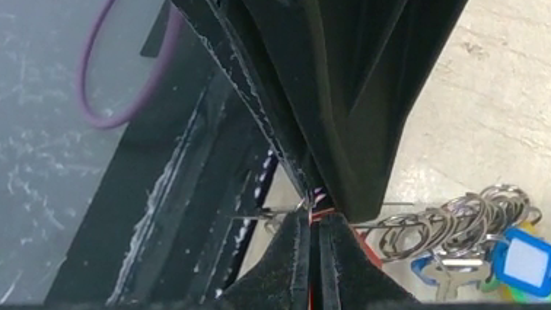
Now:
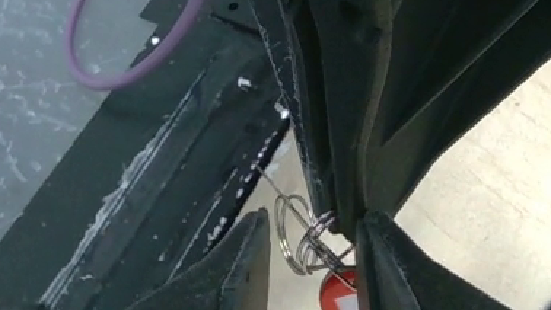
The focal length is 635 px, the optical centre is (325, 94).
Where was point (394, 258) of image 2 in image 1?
on the gripper
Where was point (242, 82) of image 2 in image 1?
hidden
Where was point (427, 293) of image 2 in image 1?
on the gripper
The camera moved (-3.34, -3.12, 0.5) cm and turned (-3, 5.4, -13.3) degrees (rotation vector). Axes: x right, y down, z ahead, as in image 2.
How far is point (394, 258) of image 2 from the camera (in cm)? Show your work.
Match in image 1: it moves with the camera, so can't triangulate
Estimated depth ≈ 10.6 cm
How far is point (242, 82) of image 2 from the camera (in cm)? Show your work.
Match in image 1: hidden, so can't triangulate
Estimated depth ≈ 37.6 cm
